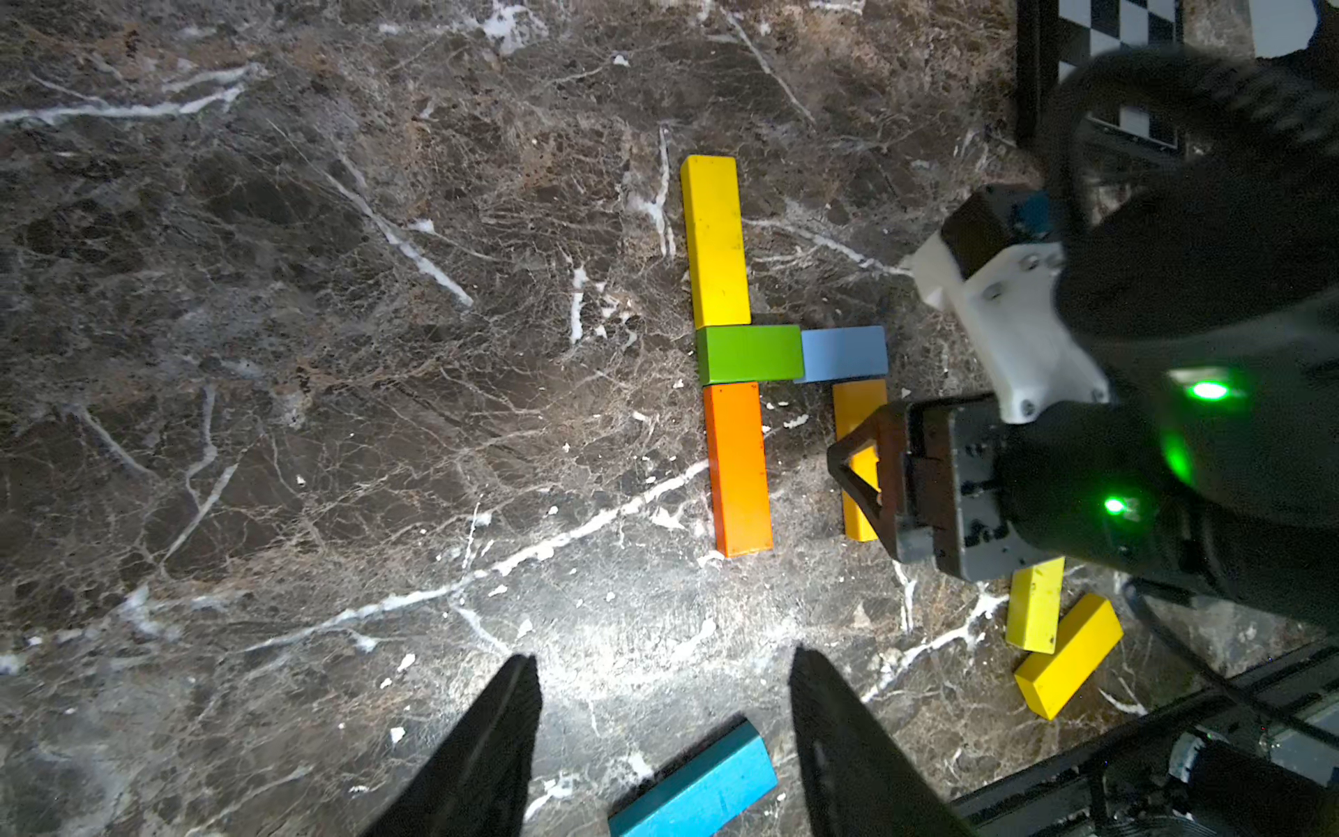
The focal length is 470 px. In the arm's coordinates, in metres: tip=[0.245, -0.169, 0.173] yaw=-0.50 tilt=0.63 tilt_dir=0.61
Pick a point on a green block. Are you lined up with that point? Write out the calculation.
Green block: pixel (741, 353)
Going straight down, the gripper lands at: (566, 536)
Offset right in the image ≈ 0.094 m
Offset up in the image ≈ 0.092 m
Image right, in the arm's axes = (cos(yaw), sin(yaw)) = (cos(-0.50), sin(-0.50)) = (0.878, -0.479)
Image up, in the arm's axes = (-sin(yaw), cos(yaw)) = (0.479, 0.878)
Move = offset right × image right + offset up × image up = 0.094 × (0.878, -0.479) + 0.092 × (0.479, 0.878) = (0.127, 0.036) m
New position = tip + move = (0.245, -0.169) + (0.127, 0.036) = (0.372, -0.133) m
Distance to move = √(0.127² + 0.036²) = 0.132 m
Lined up (within 0.02 m)? 0.132 ≥ 0.02, so no
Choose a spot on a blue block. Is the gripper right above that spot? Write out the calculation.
Blue block: pixel (844, 353)
Going straight down, the gripper lands at: (566, 536)
Offset right in the image ≈ 0.163 m
Offset up in the image ≈ 0.096 m
Image right, in the arm's axes = (cos(yaw), sin(yaw)) = (cos(-0.50), sin(-0.50)) = (0.878, -0.479)
Image up, in the arm's axes = (-sin(yaw), cos(yaw)) = (0.479, 0.878)
Move = offset right × image right + offset up × image up = 0.163 × (0.878, -0.479) + 0.096 × (0.479, 0.878) = (0.189, 0.006) m
New position = tip + move = (0.245, -0.169) + (0.189, 0.006) = (0.434, -0.163) m
Distance to move = √(0.189² + 0.006²) = 0.189 m
Lined up (within 0.02 m)? 0.189 ≥ 0.02, so no
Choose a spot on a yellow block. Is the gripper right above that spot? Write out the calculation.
Yellow block: pixel (1048, 675)
Going straight down, the gripper lands at: (566, 536)
Offset right in the image ≈ 0.325 m
Offset up in the image ≈ -0.104 m
Image right, in the arm's axes = (cos(yaw), sin(yaw)) = (cos(-0.50), sin(-0.50)) = (0.878, -0.479)
Image up, in the arm's axes = (-sin(yaw), cos(yaw)) = (0.479, 0.878)
Move = offset right × image right + offset up × image up = 0.325 × (0.878, -0.479) + (-0.104) × (0.479, 0.878) = (0.236, -0.247) m
New position = tip + move = (0.245, -0.169) + (0.236, -0.247) = (0.481, -0.416) m
Distance to move = √(0.236² + (-0.247)²) = 0.342 m
Lined up (within 0.02 m)? 0.342 ≥ 0.02, so no
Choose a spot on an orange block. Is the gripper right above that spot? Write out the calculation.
Orange block: pixel (741, 503)
Going straight down, the gripper lands at: (566, 536)
Offset right in the image ≈ 0.094 m
Offset up in the image ≈ 0.014 m
Image right, in the arm's axes = (cos(yaw), sin(yaw)) = (cos(-0.50), sin(-0.50)) = (0.878, -0.479)
Image up, in the arm's axes = (-sin(yaw), cos(yaw)) = (0.479, 0.878)
Move = offset right × image right + offset up × image up = 0.094 × (0.878, -0.479) + 0.014 × (0.479, 0.878) = (0.089, -0.033) m
New position = tip + move = (0.245, -0.169) + (0.089, -0.033) = (0.334, -0.202) m
Distance to move = √(0.089² + (-0.033)²) = 0.095 m
Lined up (within 0.02 m)? 0.095 ≥ 0.02, so no
